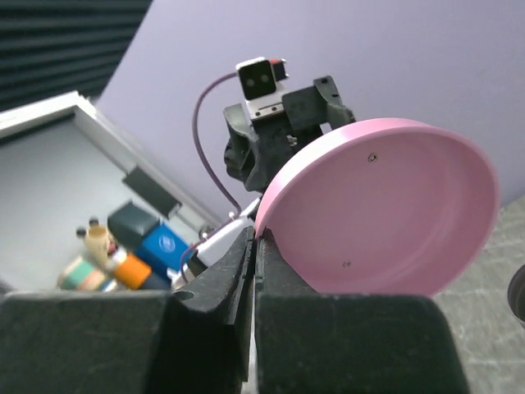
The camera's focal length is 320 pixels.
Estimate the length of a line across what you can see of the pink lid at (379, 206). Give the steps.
True size ≈ 10.4 cm
Edge pixels: (261, 204), (498, 208)
Apparent size = √((498 - 261)² + (208 - 204)²) = 237 px
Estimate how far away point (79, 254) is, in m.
2.932
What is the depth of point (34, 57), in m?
2.543
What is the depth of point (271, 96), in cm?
37.9
